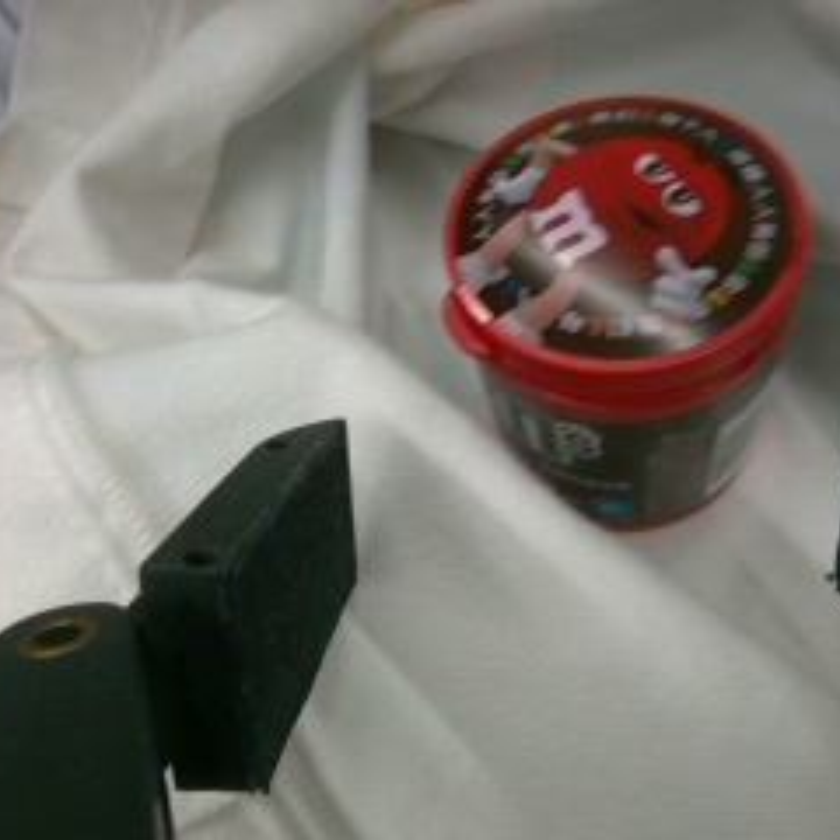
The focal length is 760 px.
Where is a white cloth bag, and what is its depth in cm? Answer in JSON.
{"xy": [600, 722], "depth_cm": 11.3}
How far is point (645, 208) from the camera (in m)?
0.130
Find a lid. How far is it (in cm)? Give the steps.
Location: (624, 236)
Edges: (446, 246), (806, 246)
Span in the image = 806 − 446 = 360 px
Physical span ≈ 6.1 cm
Depth = focal length × physical span ÷ span in the image = 760 × 6.1 ÷ 360 = 12.9 cm
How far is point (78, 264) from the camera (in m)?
0.173
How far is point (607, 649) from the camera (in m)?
0.115
